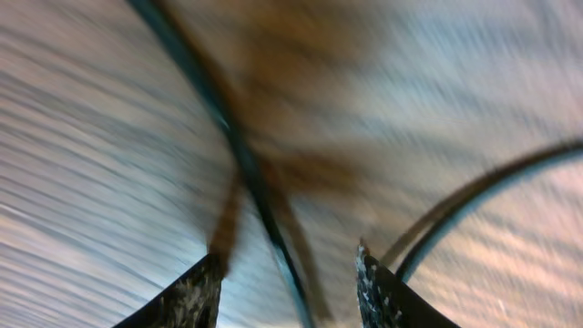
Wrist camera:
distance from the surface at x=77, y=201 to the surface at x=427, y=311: 96 mm
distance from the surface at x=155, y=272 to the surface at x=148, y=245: 12 mm
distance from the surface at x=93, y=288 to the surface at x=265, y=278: 60 mm
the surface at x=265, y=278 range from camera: 99 mm
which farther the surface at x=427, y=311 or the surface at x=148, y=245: The surface at x=148, y=245
